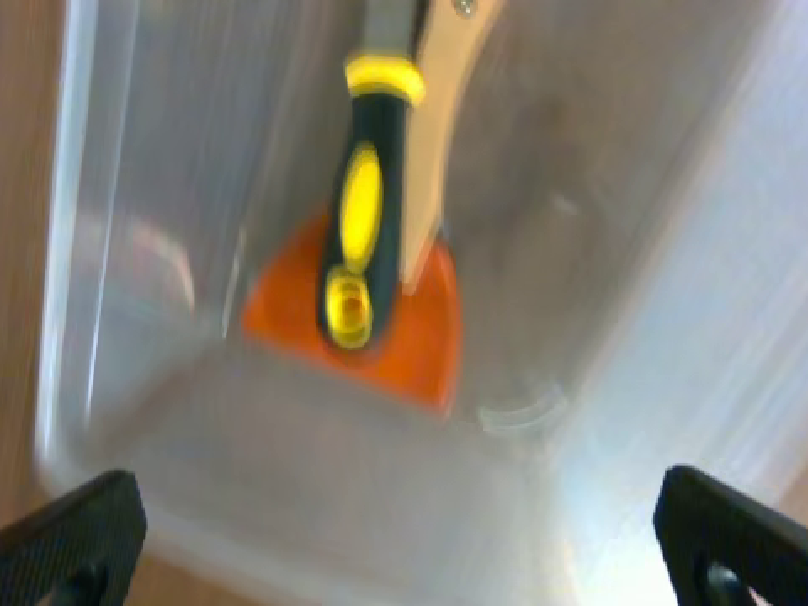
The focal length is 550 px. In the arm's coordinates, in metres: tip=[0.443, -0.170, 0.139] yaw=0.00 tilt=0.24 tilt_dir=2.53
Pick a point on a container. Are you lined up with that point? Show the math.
Container: pixel (692, 233)
Spot straight below the gripper: (469, 277)
Offset right in the picture ~ 0.085 m
Offset up in the picture ~ 0.023 m
Picture right, in the arm's axes = (cos(yaw), sin(yaw)) = (cos(0.00), sin(0.00)) = (1.000, 0.000)
Picture up, in the arm's axes = (-sin(yaw), cos(yaw)) = (0.000, 1.000)
Move = offset right * picture right + offset up * picture up = 0.085 * (1.000, 0.000) + 0.023 * (0.000, 1.000) = (0.085, 0.023) m
Goal = tip + move = (0.443, -0.170) + (0.085, 0.023) = (0.528, -0.147) m
Length of the move = sqrt(0.085**2 + 0.023**2) = 0.088 m
Lined up (within 0.02 m)? 0.088 >= 0.02, so no
